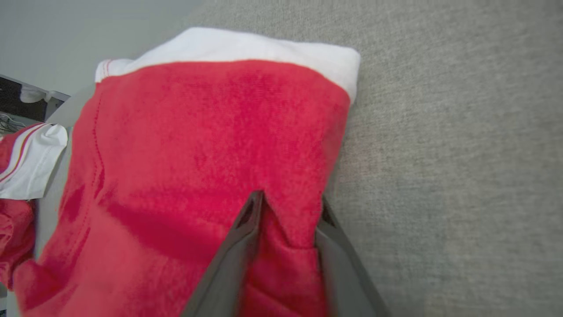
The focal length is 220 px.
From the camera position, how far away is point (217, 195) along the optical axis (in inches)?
4.45

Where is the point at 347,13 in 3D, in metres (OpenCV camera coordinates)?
(0.035, -0.087, 0.114)

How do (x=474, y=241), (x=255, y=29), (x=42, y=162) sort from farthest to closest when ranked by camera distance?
1. (x=42, y=162)
2. (x=255, y=29)
3. (x=474, y=241)

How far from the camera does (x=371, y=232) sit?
0.086 metres

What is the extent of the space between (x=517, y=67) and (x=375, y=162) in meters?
0.060

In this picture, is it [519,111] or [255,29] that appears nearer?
[519,111]

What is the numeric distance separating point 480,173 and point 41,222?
41.7 centimetres

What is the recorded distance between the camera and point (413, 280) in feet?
0.250

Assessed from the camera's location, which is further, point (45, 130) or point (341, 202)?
point (45, 130)

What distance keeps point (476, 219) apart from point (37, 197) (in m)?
0.425

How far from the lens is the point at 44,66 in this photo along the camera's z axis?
2.145ft

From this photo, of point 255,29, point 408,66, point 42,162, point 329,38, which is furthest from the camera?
point 42,162

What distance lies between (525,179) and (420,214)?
0.111 ft

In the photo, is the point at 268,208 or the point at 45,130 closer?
the point at 268,208

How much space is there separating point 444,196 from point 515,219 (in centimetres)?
2.1

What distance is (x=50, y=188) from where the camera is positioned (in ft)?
0.861

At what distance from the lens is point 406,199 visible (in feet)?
0.270

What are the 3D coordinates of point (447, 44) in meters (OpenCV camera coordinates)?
(0.069, -0.055, 0.088)

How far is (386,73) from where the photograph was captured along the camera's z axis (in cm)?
9.6

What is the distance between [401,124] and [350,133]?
0.80 inches

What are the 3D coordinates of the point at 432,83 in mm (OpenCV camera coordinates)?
(62, -38, 87)

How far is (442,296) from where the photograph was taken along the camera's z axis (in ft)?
0.235

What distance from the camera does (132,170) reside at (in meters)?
0.129
